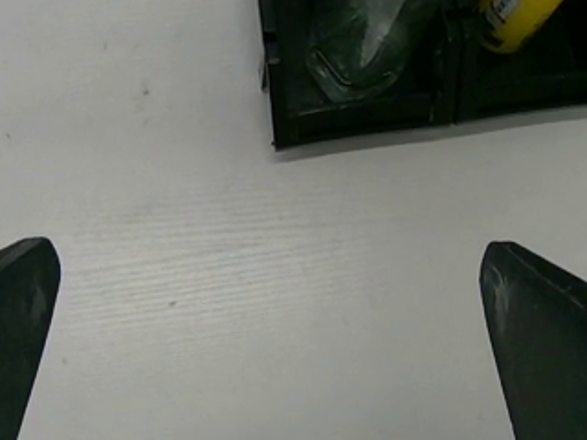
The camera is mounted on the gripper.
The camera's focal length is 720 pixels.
### Estimate the distance from the camera to point (470, 191).
The depth is 0.493 m.

### Give me the direct distance from point (149, 272) to point (364, 197).
Somewhere around 0.150 m.

### Distance from point (402, 274) to point (224, 162)?
Straight line: 0.140 m.

### Straight-line distance, point (470, 191) to point (281, 136)?
About 0.139 m apart.

### what is distance of point (149, 272) to the camera
I'd say 0.468 m.

### Is point (402, 274) at less than 1.1 m from the camera? Answer yes or no.
yes

